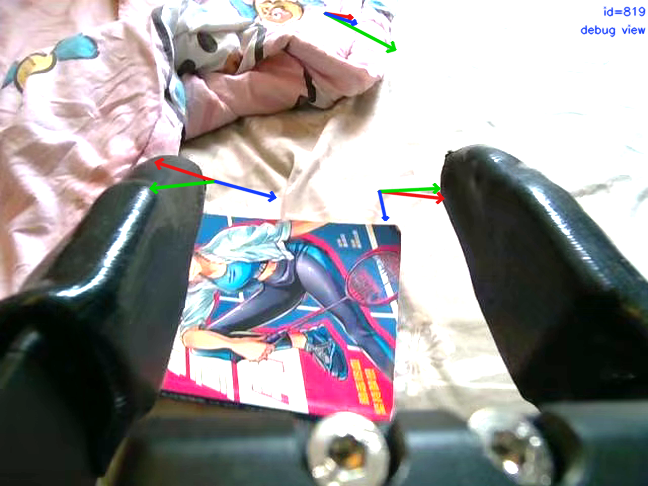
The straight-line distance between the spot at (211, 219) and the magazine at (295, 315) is 11.5 cm.
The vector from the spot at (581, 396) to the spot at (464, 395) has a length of 22.1 cm.
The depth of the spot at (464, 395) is 26.2 cm.
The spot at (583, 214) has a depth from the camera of 6.4 cm.
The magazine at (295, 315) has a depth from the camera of 28.5 cm.
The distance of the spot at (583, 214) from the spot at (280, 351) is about 23.1 cm.
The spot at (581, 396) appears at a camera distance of 6.3 cm.
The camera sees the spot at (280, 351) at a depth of 26.9 cm.
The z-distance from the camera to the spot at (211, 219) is 33.8 cm.
